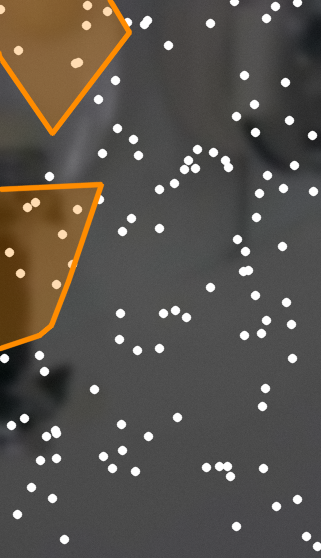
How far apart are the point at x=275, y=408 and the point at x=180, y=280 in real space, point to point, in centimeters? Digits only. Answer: 21.7
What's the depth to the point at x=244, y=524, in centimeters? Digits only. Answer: 45.3
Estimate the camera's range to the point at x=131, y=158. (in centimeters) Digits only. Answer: 40.5
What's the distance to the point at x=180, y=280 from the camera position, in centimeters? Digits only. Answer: 50.1
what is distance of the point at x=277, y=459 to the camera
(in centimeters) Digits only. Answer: 45.8
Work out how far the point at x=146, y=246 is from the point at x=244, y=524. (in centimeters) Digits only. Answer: 39.2
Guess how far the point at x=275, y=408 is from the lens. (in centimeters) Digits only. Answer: 47.0
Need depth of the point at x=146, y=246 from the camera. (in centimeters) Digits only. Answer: 45.9
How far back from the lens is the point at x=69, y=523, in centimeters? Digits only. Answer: 40.4
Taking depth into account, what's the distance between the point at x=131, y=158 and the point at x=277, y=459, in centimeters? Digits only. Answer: 43.1
